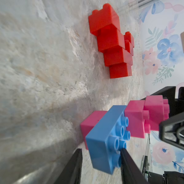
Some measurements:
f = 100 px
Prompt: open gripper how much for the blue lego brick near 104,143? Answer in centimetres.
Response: approximately 3.3cm

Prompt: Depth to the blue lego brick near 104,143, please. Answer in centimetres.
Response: approximately 7.5cm

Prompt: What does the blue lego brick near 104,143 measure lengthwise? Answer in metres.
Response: approximately 0.065m

